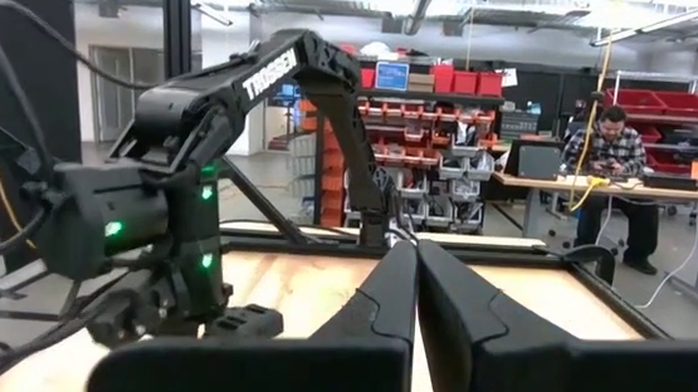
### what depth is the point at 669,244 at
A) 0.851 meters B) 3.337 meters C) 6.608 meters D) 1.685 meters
B

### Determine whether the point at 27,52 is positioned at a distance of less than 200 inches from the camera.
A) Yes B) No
A

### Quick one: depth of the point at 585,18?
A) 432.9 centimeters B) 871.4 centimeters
A

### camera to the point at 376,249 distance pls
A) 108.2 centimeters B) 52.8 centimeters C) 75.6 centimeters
C

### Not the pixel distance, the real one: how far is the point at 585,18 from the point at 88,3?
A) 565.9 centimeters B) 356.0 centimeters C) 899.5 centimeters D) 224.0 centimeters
A

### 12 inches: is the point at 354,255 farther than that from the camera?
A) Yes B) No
A

